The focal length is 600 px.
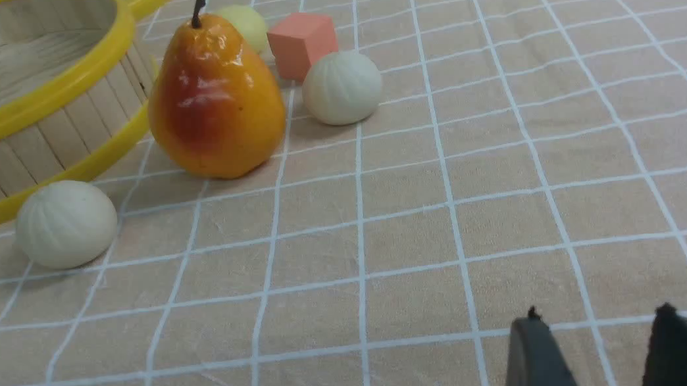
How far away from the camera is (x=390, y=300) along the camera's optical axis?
279 millimetres

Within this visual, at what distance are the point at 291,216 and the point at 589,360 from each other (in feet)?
0.568

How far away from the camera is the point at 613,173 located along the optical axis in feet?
1.017

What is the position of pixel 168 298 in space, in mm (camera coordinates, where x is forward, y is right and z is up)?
(311, -91, -55)

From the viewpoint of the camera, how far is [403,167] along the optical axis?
350 mm

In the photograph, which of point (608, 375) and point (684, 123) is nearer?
point (608, 375)

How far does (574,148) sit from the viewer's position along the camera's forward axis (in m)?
0.331

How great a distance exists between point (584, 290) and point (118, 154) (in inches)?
12.33

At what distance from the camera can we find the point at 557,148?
0.334 metres

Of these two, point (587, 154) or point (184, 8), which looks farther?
point (184, 8)

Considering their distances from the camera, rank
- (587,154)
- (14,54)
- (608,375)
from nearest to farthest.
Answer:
(608,375), (587,154), (14,54)

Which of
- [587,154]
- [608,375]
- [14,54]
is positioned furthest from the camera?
[14,54]

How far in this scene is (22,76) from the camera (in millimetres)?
455

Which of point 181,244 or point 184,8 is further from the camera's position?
point 184,8

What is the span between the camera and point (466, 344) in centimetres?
25.3

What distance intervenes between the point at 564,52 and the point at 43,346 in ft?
1.185

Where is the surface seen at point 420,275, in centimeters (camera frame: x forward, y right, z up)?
(28.7, 3.7, -4.0)

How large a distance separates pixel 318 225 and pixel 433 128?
0.101 metres

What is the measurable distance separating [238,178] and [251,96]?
5.7cm

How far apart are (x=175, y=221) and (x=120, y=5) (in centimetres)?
17.5

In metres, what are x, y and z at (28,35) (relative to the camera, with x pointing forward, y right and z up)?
(0.510, -0.260, 0.130)

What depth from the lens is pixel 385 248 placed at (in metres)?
0.305

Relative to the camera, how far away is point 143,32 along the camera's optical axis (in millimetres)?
570
